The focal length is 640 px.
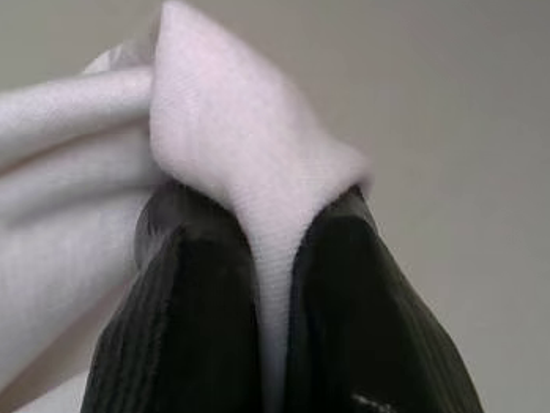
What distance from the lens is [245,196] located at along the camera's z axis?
75mm

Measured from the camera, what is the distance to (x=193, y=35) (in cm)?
8.8

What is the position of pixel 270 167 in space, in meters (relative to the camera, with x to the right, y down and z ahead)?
(-0.001, -0.005, 0.077)

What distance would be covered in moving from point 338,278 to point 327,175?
0.01 m

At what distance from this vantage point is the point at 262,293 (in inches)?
2.83

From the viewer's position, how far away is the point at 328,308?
0.07m

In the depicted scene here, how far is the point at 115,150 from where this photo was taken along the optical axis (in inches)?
3.59

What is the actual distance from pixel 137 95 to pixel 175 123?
1.1cm

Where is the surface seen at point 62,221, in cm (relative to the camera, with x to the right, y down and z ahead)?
(-3.2, 0.2, 9.3)

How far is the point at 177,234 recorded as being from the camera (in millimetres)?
69

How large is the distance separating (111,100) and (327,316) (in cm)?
4.4

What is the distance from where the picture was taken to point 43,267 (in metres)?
0.09

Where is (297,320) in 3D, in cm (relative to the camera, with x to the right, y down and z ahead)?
(0.2, 1.2, 6.9)

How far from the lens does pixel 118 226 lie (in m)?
0.09

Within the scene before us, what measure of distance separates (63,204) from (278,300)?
0.04 m

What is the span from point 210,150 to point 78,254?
0.094ft

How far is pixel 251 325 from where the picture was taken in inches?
2.62
